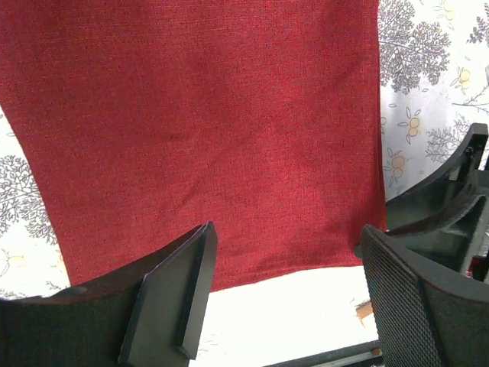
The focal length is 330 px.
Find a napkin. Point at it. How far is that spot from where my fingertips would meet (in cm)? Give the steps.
Where the fingertips would meet: at (286, 228), depth ≈ 14.9 cm
Napkin: at (195, 129), depth ≈ 23.6 cm
Forward = object depth - fingertip depth = 23.6 - 14.9 = 8.7 cm
Right of the fingertips ≈ -6.6 cm
Down from the fingertips ≈ -6.0 cm
Distance = √(forward² + right² + down²) = √(8.7² + (-6.6)² + (-6.0)²) = 12.5 cm
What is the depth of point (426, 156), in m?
0.300
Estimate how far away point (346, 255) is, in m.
0.297
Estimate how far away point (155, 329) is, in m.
0.084
